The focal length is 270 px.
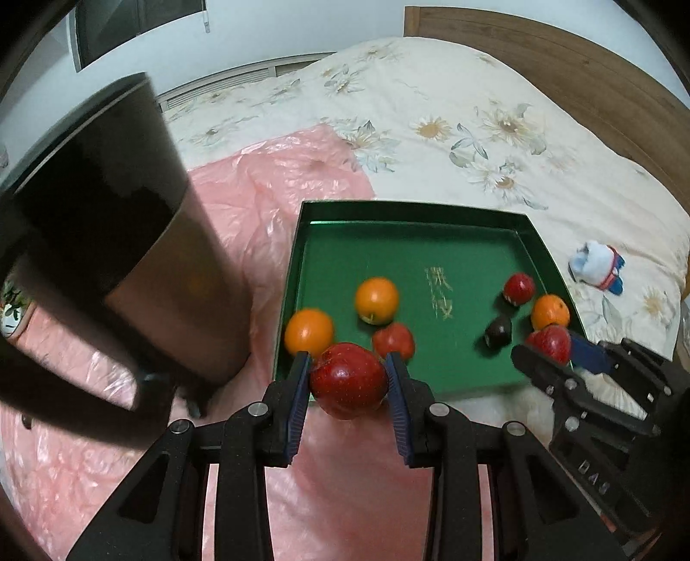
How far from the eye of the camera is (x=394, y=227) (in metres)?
0.307

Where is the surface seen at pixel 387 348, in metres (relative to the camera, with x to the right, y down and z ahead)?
(0.031, 0.043, 0.194)

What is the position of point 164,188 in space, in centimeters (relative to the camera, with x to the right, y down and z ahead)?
(-9.0, -5.0, 10.1)

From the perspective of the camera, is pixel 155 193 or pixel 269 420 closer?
pixel 269 420

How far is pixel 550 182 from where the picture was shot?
36.4cm

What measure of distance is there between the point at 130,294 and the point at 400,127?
0.563m

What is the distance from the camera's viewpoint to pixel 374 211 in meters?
0.302

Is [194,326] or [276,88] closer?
[194,326]

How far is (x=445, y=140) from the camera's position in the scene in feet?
1.459

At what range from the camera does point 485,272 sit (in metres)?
0.270

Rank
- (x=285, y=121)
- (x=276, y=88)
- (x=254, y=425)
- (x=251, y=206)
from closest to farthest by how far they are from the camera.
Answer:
(x=254, y=425)
(x=251, y=206)
(x=285, y=121)
(x=276, y=88)

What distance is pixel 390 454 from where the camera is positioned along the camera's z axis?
0.162m

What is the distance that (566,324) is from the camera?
196 millimetres

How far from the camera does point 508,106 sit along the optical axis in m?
0.427

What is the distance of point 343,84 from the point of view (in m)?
0.617

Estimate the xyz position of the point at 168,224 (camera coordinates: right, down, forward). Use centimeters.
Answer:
(-9.1, -3.4, 10.9)

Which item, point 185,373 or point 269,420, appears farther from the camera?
point 185,373

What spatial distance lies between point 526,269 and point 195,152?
2.167 feet

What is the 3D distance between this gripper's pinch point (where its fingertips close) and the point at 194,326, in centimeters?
10.1

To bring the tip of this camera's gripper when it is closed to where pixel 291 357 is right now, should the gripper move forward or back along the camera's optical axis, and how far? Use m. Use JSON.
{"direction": "forward", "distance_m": 0.077}

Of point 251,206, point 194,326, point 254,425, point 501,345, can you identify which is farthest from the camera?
point 251,206

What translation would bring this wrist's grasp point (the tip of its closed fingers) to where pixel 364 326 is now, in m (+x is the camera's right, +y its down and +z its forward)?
(0.016, -0.003, 0.103)

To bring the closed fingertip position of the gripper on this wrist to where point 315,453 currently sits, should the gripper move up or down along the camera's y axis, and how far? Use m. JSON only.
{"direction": "down", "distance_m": 0.083}

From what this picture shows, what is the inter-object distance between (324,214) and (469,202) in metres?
0.212

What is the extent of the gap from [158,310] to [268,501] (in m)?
0.148

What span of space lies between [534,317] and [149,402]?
1.056 feet

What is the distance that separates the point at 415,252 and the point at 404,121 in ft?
1.267
